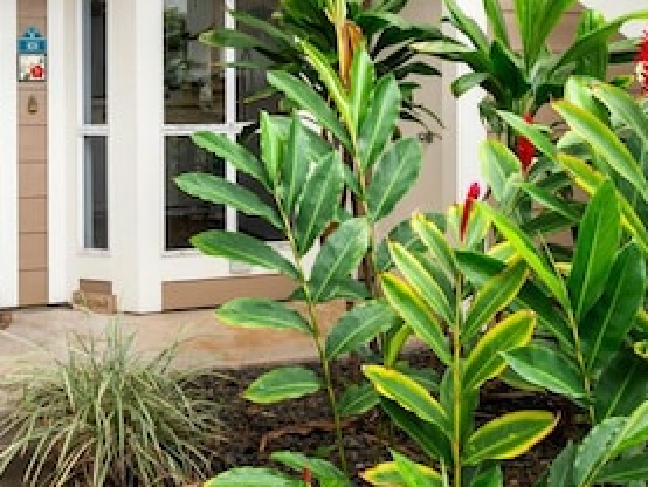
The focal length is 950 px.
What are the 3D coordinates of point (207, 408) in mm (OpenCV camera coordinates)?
(-393, 547, 3171)

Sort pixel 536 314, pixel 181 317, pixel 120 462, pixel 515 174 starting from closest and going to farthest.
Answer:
pixel 536 314
pixel 515 174
pixel 120 462
pixel 181 317

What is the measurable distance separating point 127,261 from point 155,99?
0.84m

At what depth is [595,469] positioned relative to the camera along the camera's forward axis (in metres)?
1.32

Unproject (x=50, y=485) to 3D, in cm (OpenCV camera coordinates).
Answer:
(-79, 70, 272)

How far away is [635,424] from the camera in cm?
130

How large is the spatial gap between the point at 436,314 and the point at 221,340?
2891 millimetres

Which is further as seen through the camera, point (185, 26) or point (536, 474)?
point (185, 26)

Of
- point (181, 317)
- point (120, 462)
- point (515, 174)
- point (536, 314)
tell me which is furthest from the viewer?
point (181, 317)

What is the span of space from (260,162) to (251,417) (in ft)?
4.17

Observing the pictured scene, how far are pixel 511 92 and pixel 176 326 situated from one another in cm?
243

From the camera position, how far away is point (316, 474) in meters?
1.50

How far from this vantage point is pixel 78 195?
16.1 ft

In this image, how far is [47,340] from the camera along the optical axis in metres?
4.30

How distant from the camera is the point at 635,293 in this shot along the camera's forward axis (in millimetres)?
1421

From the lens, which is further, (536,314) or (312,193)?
(312,193)

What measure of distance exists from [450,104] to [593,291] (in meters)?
3.27

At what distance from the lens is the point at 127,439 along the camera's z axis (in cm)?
266

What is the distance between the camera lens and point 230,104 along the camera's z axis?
505cm

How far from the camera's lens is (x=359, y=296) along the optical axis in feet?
6.64

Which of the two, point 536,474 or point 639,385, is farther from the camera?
point 536,474

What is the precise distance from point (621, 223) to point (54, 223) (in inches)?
155

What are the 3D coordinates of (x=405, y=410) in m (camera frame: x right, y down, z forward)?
(0.13, 0.28, 1.61)
